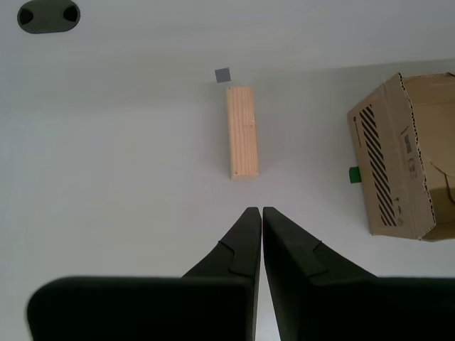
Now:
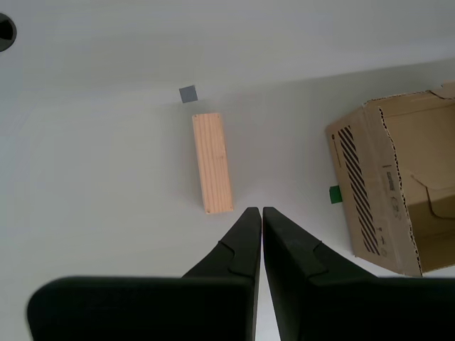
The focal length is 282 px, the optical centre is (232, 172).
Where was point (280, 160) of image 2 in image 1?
[303, 139]
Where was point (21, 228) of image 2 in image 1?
[66, 182]
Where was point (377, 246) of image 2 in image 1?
[394, 217]
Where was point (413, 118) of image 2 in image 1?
[434, 108]
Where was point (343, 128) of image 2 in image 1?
[364, 108]
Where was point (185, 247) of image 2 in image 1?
[210, 212]
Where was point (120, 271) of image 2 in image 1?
[149, 229]
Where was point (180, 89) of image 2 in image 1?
[216, 71]
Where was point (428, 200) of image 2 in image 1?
[447, 187]
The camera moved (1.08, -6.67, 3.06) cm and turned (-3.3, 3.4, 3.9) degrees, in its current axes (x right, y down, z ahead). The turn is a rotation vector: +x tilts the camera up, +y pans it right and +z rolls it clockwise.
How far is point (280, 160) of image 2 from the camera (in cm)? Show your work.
Same point in image 1: (303, 139)
Lens distortion: small
Corrected for the turn = (303, 139) rotated by (3.3, -3.4, -3.9) degrees = (283, 119)
Disparity in y = 119 − 160 = -41 px
Pixels from centre = 119 − 172 = -53 px
Depth = (focal length × move down − pixels from centre × move ahead) / disparity = (282 × (-6.67) − (-53) × 3.06) / (-41) = (-1880.94 − (-162.18)) / (-41) = -1718.76 / (-41) = 41.9 cm
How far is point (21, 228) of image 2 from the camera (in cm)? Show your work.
Same point in image 1: (66, 182)
Lens distortion: small
Corrected for the turn = (66, 182) rotated by (3.3, -3.4, -3.9) degrees = (43, 178)
Disparity in y = 178 − 228 = -50 px
Pixels from centre = 178 − 172 = 6 px
Depth = (focal length × move down − pixels from centre × move ahead) / disparity = (282 × (-6.67) − 6 × 3.06) / (-50) = (-1880.94 − 18.36) / (-50) = -1899.3 / (-50) = 38.0 cm
